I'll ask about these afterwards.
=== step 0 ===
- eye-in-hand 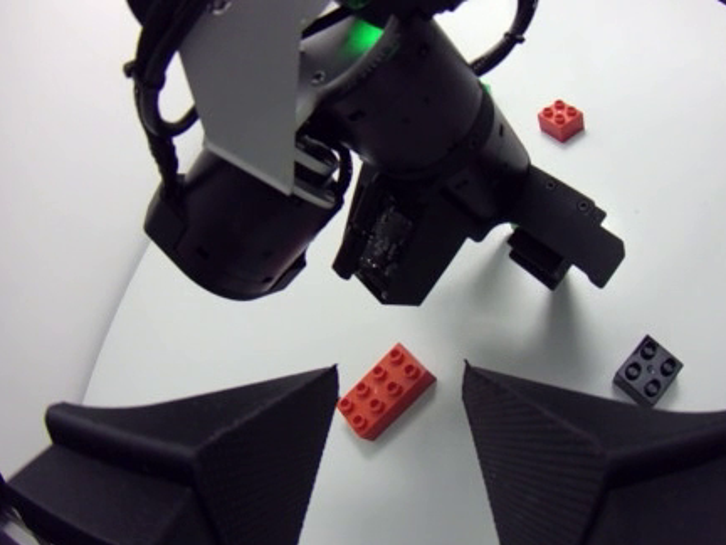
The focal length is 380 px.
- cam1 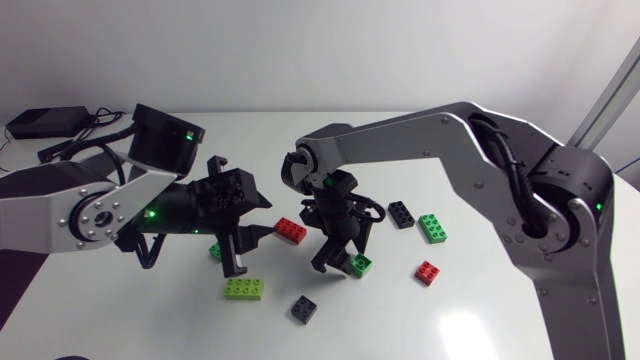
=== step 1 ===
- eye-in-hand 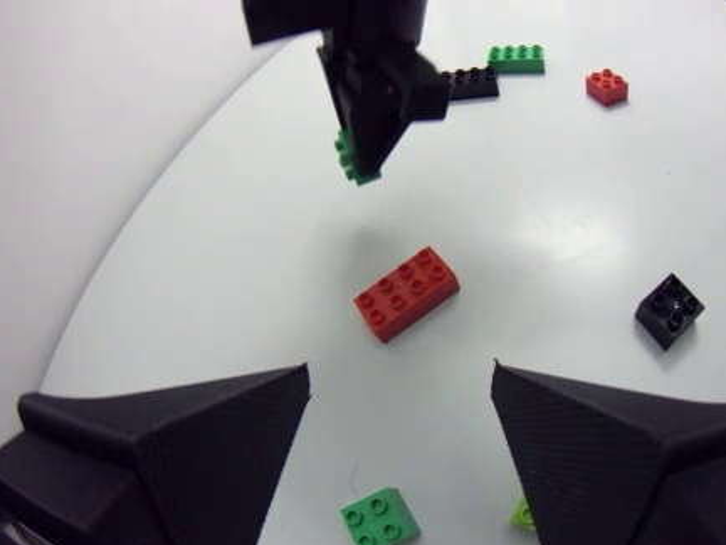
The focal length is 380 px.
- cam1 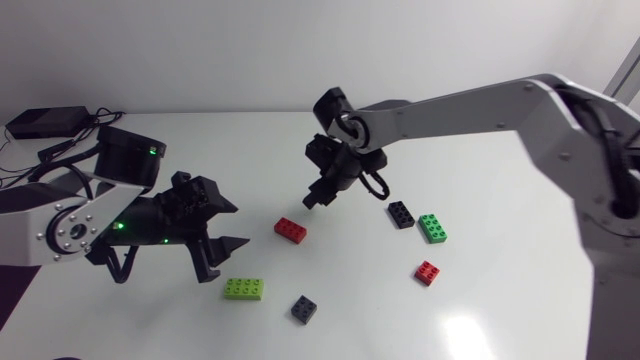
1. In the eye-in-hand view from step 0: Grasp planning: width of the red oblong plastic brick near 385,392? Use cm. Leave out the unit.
3.6
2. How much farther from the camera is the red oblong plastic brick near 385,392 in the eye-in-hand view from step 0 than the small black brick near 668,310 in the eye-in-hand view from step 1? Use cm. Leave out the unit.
6.3
